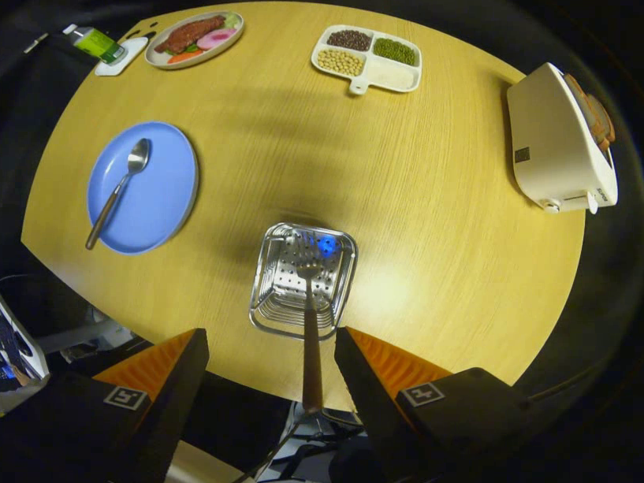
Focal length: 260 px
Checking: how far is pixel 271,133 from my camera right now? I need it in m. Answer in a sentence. Pixel 271,133 sits about 0.295 m away.
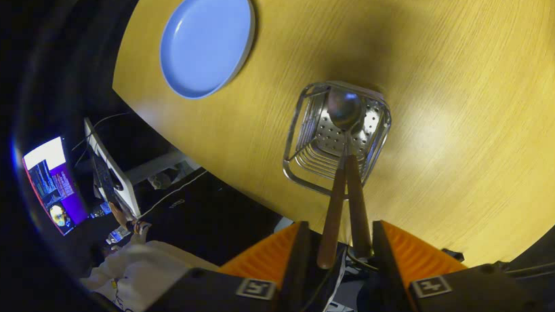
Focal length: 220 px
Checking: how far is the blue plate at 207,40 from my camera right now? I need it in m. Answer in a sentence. The blue plate at 207,40 sits about 0.300 m away.
